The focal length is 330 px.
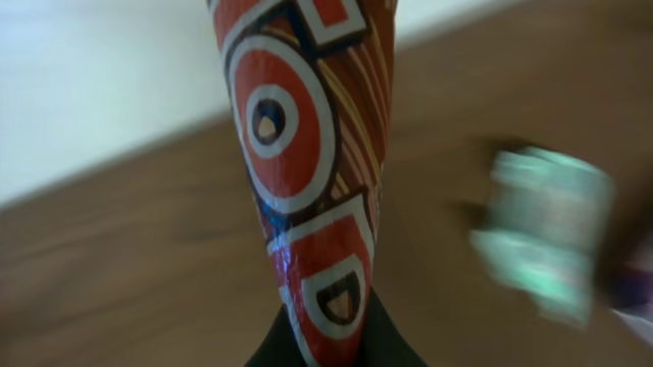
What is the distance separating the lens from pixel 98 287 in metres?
0.266

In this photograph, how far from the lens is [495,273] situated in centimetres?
26.4

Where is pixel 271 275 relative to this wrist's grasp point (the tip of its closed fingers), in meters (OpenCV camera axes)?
(-0.042, 0.041, 0.173)

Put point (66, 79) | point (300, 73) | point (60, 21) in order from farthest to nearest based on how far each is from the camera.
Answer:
point (66, 79)
point (60, 21)
point (300, 73)

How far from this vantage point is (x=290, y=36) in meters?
0.059

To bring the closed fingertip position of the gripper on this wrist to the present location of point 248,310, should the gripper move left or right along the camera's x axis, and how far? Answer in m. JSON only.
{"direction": "left", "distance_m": 0.058}

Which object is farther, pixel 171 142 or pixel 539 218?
pixel 171 142

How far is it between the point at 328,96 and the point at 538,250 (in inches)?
9.23

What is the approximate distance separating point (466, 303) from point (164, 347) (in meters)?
0.235

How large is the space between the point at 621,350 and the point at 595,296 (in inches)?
1.54

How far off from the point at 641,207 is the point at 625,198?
0.042 feet

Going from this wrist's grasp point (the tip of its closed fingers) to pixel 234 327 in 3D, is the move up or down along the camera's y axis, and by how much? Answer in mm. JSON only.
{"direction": "down", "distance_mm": 77}

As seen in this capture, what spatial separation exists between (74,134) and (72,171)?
0.043 metres

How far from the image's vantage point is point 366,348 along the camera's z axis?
0.202ft

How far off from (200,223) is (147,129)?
0.330ft

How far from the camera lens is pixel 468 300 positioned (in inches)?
10.17

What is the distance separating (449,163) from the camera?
0.298 metres

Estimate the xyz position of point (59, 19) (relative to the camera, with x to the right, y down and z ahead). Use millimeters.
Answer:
(-146, -90, 181)

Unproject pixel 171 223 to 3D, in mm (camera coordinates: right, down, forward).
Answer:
(-130, 36, 282)

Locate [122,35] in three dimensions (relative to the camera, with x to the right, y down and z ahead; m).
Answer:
(-0.123, -0.091, 0.202)

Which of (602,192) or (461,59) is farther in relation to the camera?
(461,59)

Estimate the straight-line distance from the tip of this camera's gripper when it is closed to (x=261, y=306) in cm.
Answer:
18.2

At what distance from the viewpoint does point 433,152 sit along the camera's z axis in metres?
0.302

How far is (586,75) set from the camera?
0.325 m

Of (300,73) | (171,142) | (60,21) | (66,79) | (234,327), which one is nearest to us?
(300,73)

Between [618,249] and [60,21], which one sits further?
[618,249]

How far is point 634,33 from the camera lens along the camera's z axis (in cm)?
34.0
